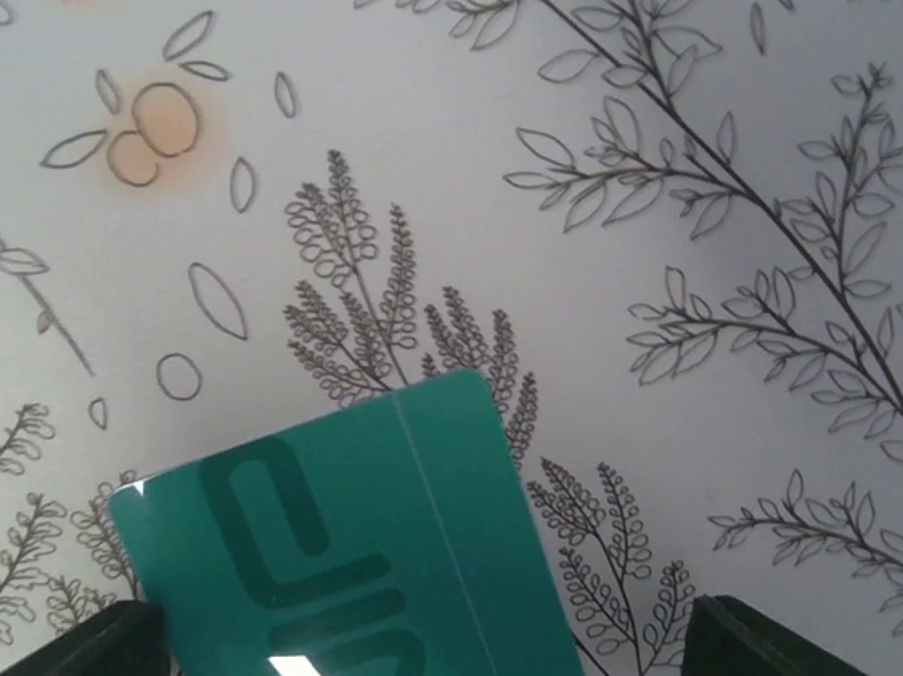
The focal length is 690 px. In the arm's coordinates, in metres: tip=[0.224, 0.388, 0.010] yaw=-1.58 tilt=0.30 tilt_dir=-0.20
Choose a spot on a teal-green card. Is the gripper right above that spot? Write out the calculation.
Teal-green card: at (336, 549)
Spot straight below the gripper: (431, 632)
Offset right in the picture ≈ -0.013 m
Offset up in the picture ≈ 0.012 m
Picture right, in the arm's axes = (cos(yaw), sin(yaw)) = (cos(-1.58), sin(-1.58)) = (-0.009, -1.000)
Picture up, in the arm's axes = (-sin(yaw), cos(yaw)) = (1.000, -0.009)
Move = offset right × picture right + offset up × picture up = -0.013 × (-0.009, -1.000) + 0.012 × (1.000, -0.009) = (0.012, 0.013) m
Target = tip + move = (0.224, 0.388) + (0.012, 0.013) = (0.236, 0.401) m
Length of the move = √(0.012² + 0.013²) = 0.018 m
Lined up (within 0.02 m)? 0.018 < 0.02, so yes
